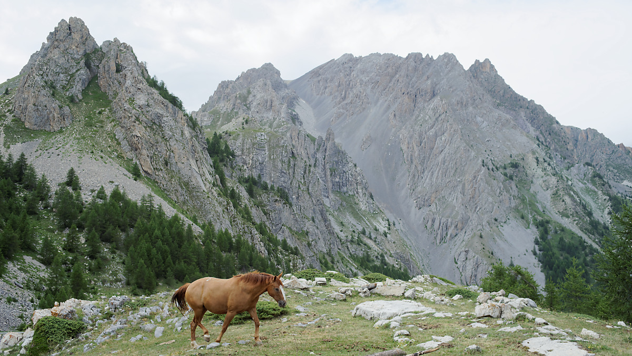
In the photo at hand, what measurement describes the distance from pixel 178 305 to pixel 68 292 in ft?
84.4

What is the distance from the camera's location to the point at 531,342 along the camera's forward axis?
44.1 feet

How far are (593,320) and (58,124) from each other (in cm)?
9542

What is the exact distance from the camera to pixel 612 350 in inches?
468

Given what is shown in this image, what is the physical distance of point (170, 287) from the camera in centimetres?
4531

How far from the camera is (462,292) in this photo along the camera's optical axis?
31.7 metres

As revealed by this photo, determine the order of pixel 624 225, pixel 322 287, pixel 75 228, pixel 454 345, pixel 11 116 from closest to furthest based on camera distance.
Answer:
pixel 454 345, pixel 624 225, pixel 322 287, pixel 75 228, pixel 11 116

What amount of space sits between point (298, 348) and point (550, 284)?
43531 mm

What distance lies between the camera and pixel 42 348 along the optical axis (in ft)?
54.5

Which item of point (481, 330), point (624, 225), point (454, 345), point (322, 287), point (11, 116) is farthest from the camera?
point (11, 116)

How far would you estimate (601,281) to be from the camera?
26.6 metres

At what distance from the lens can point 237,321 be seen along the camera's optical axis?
20234 mm

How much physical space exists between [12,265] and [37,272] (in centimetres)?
231

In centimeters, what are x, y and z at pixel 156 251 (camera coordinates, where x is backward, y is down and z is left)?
(-4703, 1020, 2220)

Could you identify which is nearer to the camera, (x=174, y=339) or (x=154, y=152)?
(x=174, y=339)

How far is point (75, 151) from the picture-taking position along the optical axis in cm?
6738

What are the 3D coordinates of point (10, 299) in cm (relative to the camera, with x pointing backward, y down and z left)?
(-3111, 1116, 2813)

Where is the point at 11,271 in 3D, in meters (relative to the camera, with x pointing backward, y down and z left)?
(-34.69, 9.58, 31.26)

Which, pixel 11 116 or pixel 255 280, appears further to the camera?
pixel 11 116

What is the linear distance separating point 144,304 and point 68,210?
34.3 meters

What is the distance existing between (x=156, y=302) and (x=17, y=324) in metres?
16.0

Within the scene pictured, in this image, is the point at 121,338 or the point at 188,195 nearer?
the point at 121,338

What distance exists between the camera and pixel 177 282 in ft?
154
